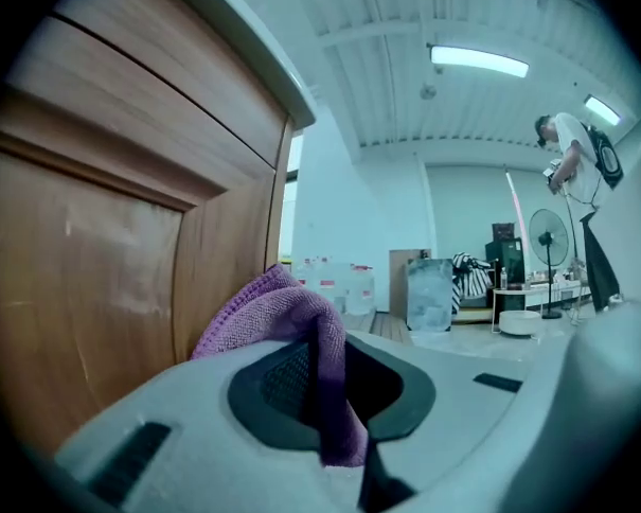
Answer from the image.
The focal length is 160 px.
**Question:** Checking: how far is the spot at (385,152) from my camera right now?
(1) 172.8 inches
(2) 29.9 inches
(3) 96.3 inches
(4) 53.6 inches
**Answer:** 3

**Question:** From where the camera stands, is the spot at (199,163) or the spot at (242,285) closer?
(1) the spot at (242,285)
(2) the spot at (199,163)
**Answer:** 2

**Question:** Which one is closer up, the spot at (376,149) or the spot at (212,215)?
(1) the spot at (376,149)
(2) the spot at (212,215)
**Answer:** 2

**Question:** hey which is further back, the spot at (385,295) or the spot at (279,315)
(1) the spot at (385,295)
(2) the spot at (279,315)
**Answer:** 1

